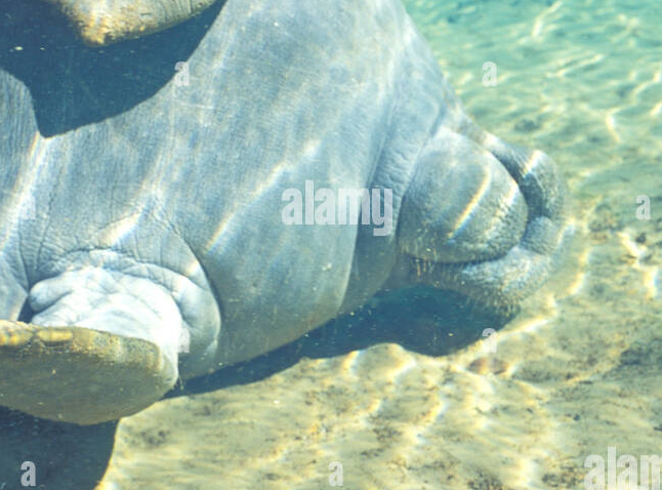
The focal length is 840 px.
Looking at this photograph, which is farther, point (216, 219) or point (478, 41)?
point (478, 41)

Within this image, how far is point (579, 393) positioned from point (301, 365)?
4.61ft

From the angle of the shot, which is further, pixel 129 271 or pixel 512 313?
pixel 512 313

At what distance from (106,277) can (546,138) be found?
493 cm

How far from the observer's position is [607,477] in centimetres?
355

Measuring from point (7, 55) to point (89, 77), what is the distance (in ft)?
1.00

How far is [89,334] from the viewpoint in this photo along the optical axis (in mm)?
2475

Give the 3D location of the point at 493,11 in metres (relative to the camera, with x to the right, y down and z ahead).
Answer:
(2.34, -3.35, 12.12)

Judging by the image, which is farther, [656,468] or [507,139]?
[507,139]

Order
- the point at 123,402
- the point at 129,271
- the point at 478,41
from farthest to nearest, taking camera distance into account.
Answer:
the point at 478,41
the point at 129,271
the point at 123,402

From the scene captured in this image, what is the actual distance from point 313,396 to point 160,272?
3.69 ft

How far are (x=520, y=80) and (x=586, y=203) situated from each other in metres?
3.12

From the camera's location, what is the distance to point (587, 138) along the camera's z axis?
23.8ft

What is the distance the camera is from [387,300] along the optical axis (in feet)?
16.5

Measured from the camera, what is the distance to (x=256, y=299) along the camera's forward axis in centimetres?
366

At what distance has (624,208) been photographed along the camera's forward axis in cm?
604

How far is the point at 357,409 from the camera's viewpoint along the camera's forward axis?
13.1 feet

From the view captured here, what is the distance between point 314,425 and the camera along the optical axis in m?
3.87

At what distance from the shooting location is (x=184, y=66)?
11.3 ft

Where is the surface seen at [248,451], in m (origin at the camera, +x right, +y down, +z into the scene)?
(-0.36, 0.90, 3.66)

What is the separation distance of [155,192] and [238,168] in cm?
35

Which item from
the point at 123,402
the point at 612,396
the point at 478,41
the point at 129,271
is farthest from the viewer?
the point at 478,41

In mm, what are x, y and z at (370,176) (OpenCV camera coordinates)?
(185, -318, 3949)
